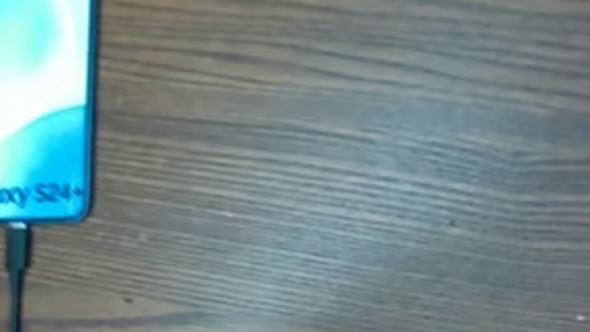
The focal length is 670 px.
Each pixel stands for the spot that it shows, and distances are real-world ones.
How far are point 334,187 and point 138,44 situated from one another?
0.122 metres

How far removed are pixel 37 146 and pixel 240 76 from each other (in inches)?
4.18

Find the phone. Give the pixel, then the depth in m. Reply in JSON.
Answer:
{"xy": [25, 72], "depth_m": 0.324}

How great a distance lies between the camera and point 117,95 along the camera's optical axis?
327mm

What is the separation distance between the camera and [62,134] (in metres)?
0.317

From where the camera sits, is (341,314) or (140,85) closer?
(341,314)

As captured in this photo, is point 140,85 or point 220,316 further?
point 140,85

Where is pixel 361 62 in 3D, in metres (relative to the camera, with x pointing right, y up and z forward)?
(0.030, 0.049, 0.321)

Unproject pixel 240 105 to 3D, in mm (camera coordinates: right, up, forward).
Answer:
(-27, 29, 322)

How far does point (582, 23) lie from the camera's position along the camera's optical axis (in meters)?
0.317

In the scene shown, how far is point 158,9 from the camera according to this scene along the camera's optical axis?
13.11 inches

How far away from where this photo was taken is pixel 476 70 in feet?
1.040

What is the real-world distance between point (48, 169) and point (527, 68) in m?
0.231

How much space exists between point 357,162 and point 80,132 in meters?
0.134

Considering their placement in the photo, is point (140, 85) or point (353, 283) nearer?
point (353, 283)

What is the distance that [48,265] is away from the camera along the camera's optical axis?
31.5cm

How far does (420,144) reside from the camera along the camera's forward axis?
31.3cm

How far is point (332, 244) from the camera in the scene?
30.9cm
